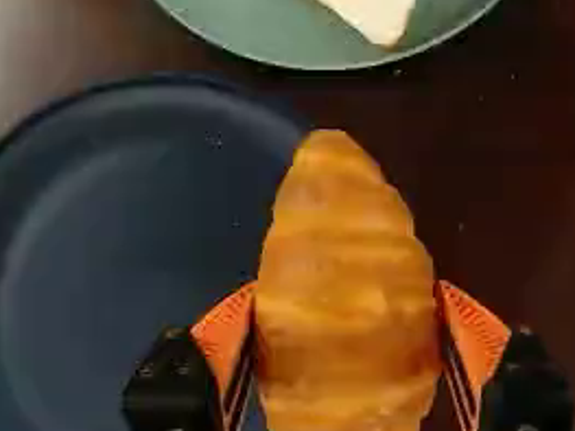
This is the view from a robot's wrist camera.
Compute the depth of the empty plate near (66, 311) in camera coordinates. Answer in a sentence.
The picture puts the empty plate near (66, 311) at a depth of 30.6 centimeters.

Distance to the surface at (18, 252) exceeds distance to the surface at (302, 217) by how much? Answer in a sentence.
Relative to the camera, the surface at (18, 252) is deeper than the surface at (302, 217) by 13.9 centimeters.

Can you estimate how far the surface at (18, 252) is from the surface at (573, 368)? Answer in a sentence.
Measured point to point, the surface at (573, 368) and the surface at (18, 252) are 31.2 centimeters apart.

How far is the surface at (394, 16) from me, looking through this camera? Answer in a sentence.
Looking through the camera, the surface at (394, 16) is about 25.9 centimeters away.

